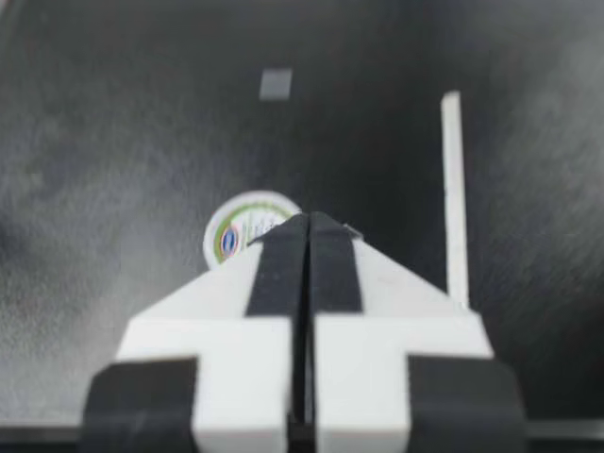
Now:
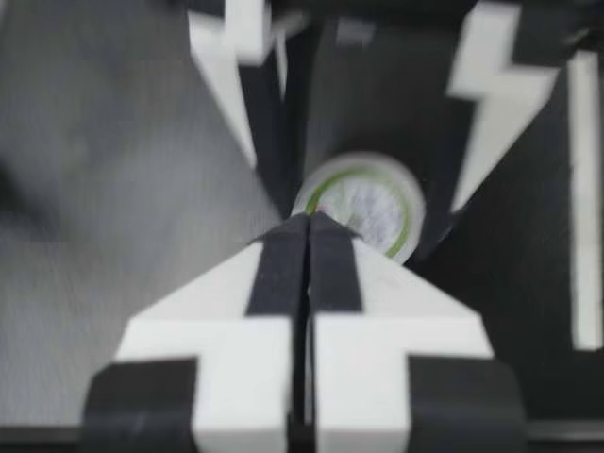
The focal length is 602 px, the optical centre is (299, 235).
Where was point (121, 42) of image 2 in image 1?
[83, 84]
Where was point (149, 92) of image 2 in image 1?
[106, 126]
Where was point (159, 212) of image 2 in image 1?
[109, 225]
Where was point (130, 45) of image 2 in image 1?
[91, 87]
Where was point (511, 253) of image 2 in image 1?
[402, 258]
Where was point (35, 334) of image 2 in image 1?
out of view
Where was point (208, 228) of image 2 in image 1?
[152, 238]
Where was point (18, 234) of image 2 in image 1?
out of view
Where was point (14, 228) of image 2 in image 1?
out of view
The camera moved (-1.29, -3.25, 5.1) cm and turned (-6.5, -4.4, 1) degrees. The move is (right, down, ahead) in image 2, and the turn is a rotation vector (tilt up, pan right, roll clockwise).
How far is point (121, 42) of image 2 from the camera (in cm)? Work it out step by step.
Match in image 1: (83, 84)
Lens distortion: small
With the camera's turn undone = (83, 84) rotated by (6.5, 4.4, -1) degrees = (124, 17)
Shift in y = 17 − 42 = -25 px
Pixels from centre = 17 − 235 = -218 px
Depth = (focal length × move down − pixels from centre × move ahead) / shift = (602 × (-3.25) − (-218) × 5.1) / (-25) = (-1956.5 − (-1111.8)) / (-25) = -844.7 / (-25) = 33.8 cm
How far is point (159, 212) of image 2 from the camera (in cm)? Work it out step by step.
Match in image 1: (109, 225)
Lens distortion: small
With the camera's turn undone = (109, 225) rotated by (6.5, 4.4, -1) degrees = (157, 160)
Shift in y = 160 − 212 = -52 px
Pixels from centre = 160 − 235 = -75 px
Depth = (focal length × move down − pixels from centre × move ahead) / shift = (602 × (-3.25) − (-75) × 5.1) / (-52) = (-1956.5 − (-382.5)) / (-52) = -1574 / (-52) = 30.3 cm
